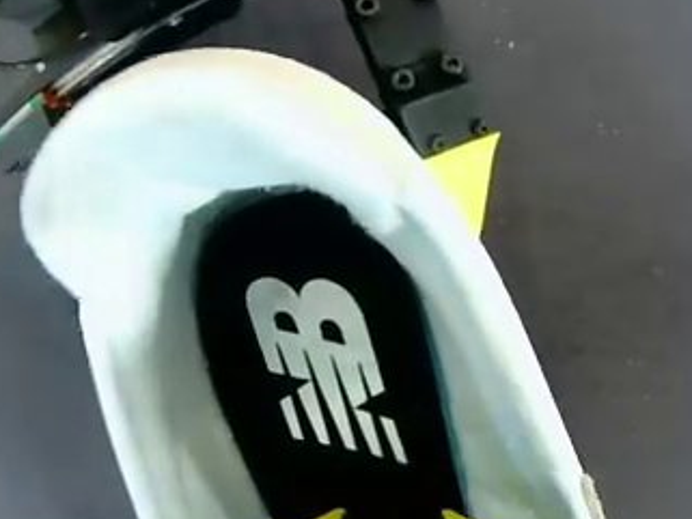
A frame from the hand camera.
| camera depth of the point at (72, 492) | 16.4 centimetres. |
| depth offset the point at (516, 5) relative to the point at (389, 455) | 6.0 centimetres. |
| the point at (647, 197) z-depth | 15.1 centimetres. |
| the point at (39, 309) distance to camera | 17.3 centimetres. |
| depth at the point at (514, 5) | 16.4 centimetres. |
